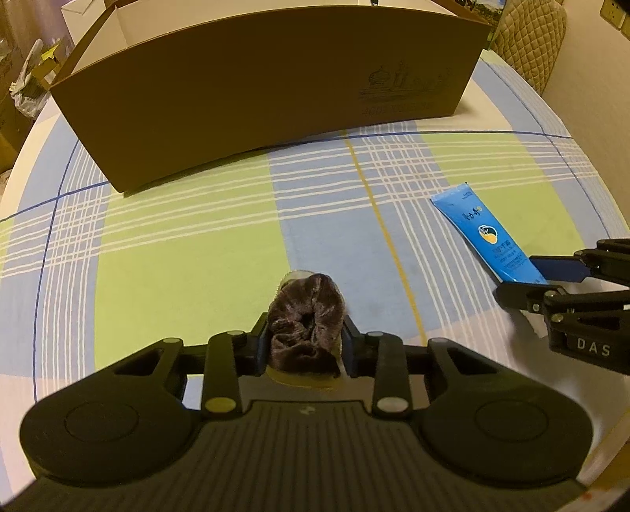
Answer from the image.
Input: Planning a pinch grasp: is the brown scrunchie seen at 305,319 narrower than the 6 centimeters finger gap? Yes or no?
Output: Yes.
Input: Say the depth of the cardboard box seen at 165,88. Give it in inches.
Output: Estimated at 5.8 inches.
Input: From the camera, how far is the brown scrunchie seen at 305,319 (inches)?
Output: Looks like 5.3 inches.
